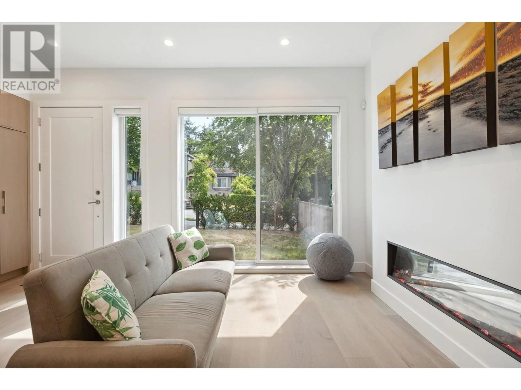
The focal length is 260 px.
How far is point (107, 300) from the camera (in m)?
1.118
